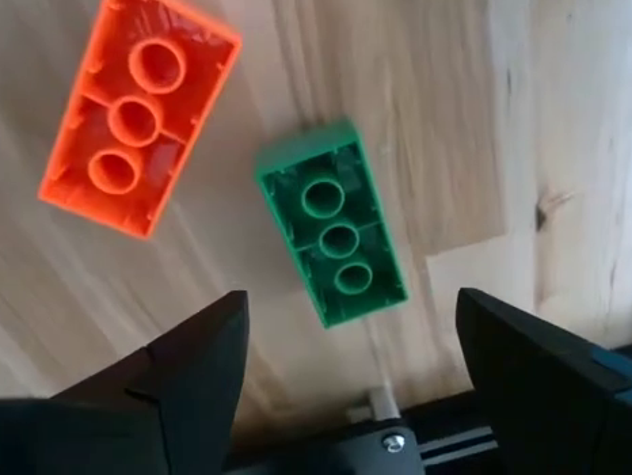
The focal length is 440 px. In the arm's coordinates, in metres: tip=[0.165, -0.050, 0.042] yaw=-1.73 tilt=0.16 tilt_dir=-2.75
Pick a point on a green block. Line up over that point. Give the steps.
Green block: at (315, 181)
Going straight down, the gripper lands at: (338, 234)
Error right in the image ≈ -0.007 m
Error up in the image ≈ 0.020 m
Image right, in the arm's axes = (cos(yaw), sin(yaw)) = (cos(-1.73), sin(-1.73)) = (-0.159, -0.987)
Image up, in the arm's axes = (-sin(yaw), cos(yaw)) = (0.987, -0.159)
Move = error right × image right + error up × image up = -0.007 × (-0.159, -0.987) + 0.020 × (0.987, -0.159) = (0.021, 0.004) m
Goal = tip + move = (0.165, -0.050) + (0.021, 0.004) = (0.186, -0.046) m
Length of the move = √(0.021² + 0.004²) = 0.021 m
Lined up to begin with (within 0.02 m)? 0.021 ≥ 0.02, so no
